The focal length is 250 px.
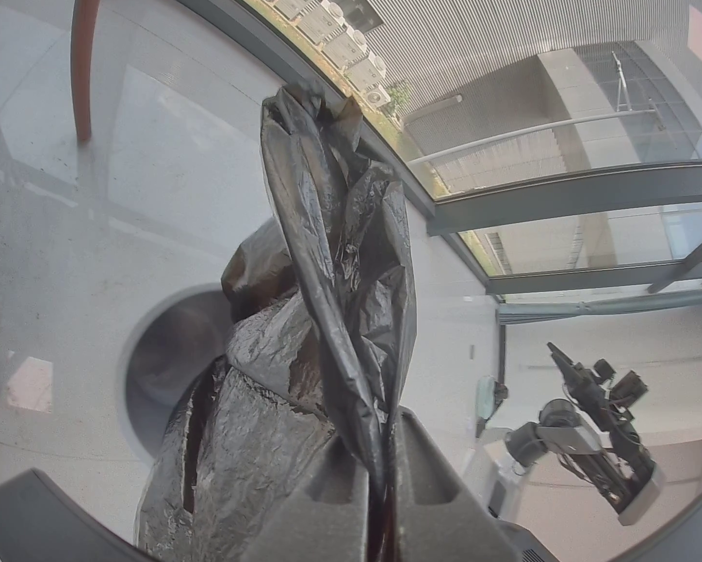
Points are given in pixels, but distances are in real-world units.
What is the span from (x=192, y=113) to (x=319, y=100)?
0.490m

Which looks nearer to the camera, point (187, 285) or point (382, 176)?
point (382, 176)

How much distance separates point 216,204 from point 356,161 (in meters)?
0.457

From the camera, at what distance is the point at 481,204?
3.446 ft

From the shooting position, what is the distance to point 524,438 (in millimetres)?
382

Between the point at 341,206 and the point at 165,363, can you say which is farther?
the point at 165,363

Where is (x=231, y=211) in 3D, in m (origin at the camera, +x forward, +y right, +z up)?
(0.486, -0.246, 0.141)

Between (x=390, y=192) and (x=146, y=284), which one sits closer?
(x=390, y=192)

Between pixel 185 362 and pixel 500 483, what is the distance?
62.9 centimetres

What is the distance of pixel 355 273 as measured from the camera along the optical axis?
86 millimetres

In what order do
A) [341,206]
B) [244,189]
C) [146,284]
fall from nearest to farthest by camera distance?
[341,206]
[146,284]
[244,189]

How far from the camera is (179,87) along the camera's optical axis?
37.6 cm

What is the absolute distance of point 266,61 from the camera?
511mm

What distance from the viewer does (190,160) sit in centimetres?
41.6

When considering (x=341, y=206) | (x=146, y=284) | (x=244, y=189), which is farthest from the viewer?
(x=244, y=189)

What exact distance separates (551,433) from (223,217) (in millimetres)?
762

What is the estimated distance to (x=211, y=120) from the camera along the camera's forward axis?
0.440m

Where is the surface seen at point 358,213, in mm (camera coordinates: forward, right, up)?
(96, 3, 26)

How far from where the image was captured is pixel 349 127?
0.354 ft

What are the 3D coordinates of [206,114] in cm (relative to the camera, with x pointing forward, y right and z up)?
(42.9, -30.7, 34.0)

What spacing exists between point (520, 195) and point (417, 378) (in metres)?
0.957

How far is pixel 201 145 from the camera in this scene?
429mm

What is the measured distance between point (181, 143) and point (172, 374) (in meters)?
0.421
